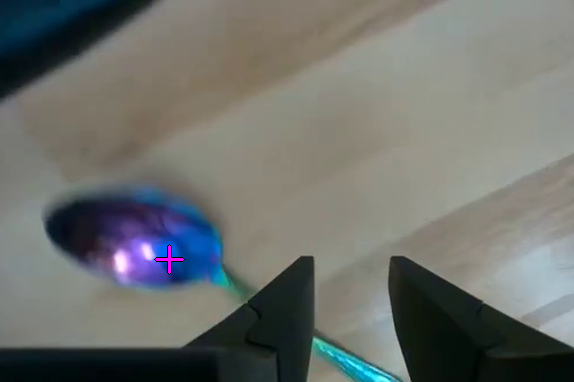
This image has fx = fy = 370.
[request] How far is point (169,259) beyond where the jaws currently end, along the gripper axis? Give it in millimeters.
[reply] 32 millimetres
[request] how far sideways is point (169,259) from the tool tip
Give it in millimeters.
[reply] Left 69 millimetres
